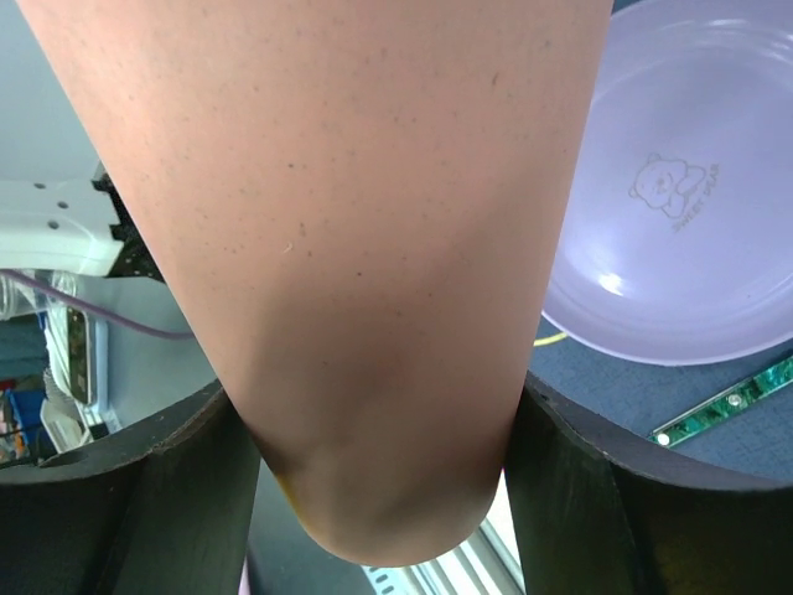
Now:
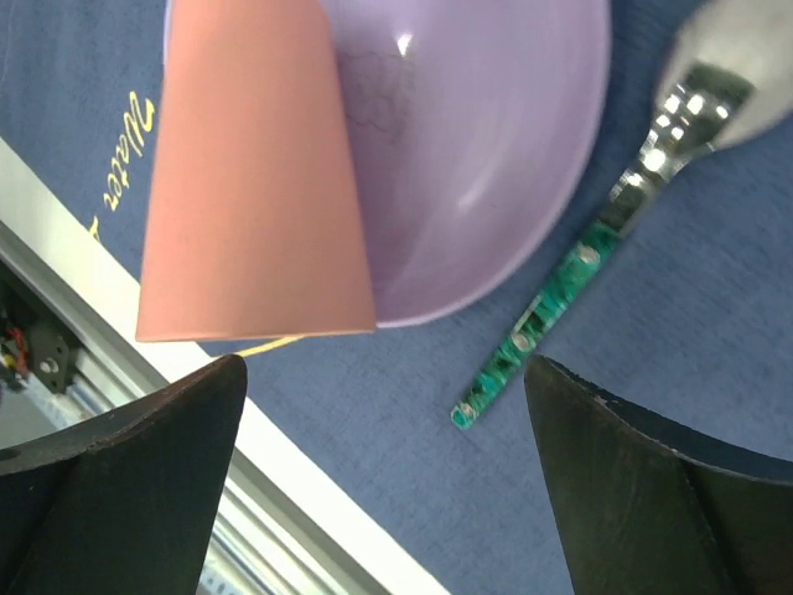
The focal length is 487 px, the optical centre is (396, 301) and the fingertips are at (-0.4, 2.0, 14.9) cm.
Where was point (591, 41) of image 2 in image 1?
out of view
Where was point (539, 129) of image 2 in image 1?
out of view
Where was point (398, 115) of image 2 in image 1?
[687, 210]
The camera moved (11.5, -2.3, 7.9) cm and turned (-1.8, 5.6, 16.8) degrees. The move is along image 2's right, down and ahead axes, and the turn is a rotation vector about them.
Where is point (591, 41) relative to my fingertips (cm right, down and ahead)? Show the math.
Match in image 1: out of view, so can't triangulate
Depth ≈ 15.0 cm
Right of the camera = (x - centre x) * depth / focal length = (591 - 396) * 15.0 / 487 = 6.0 cm
Down from the camera = (y - centre y) * depth / focal length = (41 - 301) * 15.0 / 487 = -8.0 cm
Offset = (right, down, depth) - fingertips = (6.0, -8.0, 15.0) - (-0.4, 2.0, 14.9) = (6.4, -10.0, 0.1) cm
Between the fingers? no
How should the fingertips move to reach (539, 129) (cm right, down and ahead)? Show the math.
Match in image 1: out of view, so can't triangulate
Depth ≈ 17.6 cm
Right of the camera = (x - centre x) * depth / focal length = (539 - 396) * 17.6 / 487 = 5.2 cm
Down from the camera = (y - centre y) * depth / focal length = (129 - 301) * 17.6 / 487 = -6.2 cm
Offset = (right, down, depth) - fingertips = (5.2, -6.2, 17.6) - (-0.4, 2.0, 14.9) = (5.6, -8.2, 2.7) cm
Between the fingers? no
